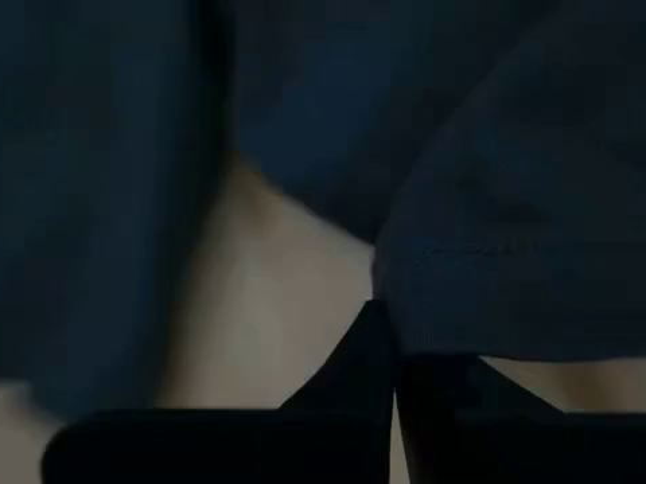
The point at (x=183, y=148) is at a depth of 18 cm.
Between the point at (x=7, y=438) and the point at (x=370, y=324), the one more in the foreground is the point at (x=370, y=324).
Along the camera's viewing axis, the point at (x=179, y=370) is 18 cm out.
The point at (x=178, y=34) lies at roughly 18 cm from the camera.
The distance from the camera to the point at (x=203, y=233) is 19 cm.
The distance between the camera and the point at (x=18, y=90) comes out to 21 cm.
